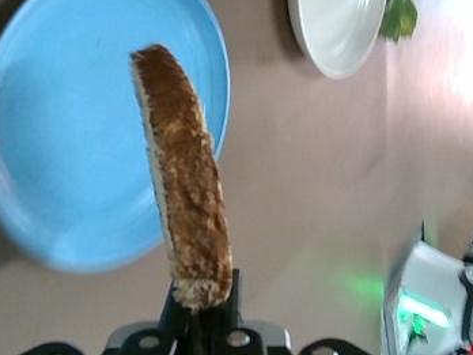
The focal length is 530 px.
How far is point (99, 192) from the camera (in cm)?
36.0
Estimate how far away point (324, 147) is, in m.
0.641
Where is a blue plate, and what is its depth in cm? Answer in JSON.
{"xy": [60, 139], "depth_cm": 33.0}
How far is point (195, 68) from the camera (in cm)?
41.6
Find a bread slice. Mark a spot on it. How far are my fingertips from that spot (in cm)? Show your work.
Where the fingertips would meet: at (207, 300), depth ≈ 16.4 cm
Bread slice: at (184, 166), depth ≈ 13.1 cm
Ahead = object depth - fingertip depth = 13.1 - 16.4 = -3.3 cm
Right of the fingertips ≈ -0.4 cm
Down from the fingertips ≈ -4.6 cm
Straight-line distance = sqrt(ahead^2 + right^2 + down^2) = sqrt((-3.3)^2 + (-0.4)^2 + (-4.6)^2) = 5.7 cm
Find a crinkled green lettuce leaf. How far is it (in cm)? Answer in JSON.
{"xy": [401, 12], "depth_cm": 73.0}
